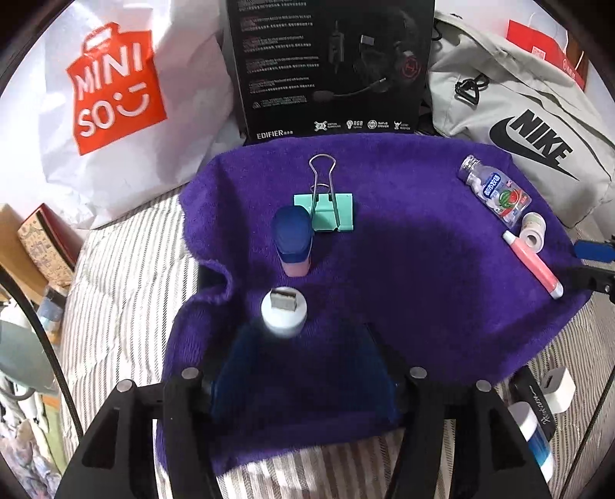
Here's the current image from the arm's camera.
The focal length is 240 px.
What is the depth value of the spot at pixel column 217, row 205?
149 mm

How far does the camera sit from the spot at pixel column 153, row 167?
162 mm

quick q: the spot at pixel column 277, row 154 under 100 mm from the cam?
No

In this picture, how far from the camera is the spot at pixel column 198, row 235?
130 mm

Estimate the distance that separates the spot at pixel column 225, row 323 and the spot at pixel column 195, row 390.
47 mm

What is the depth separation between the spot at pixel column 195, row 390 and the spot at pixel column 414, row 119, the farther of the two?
164 mm

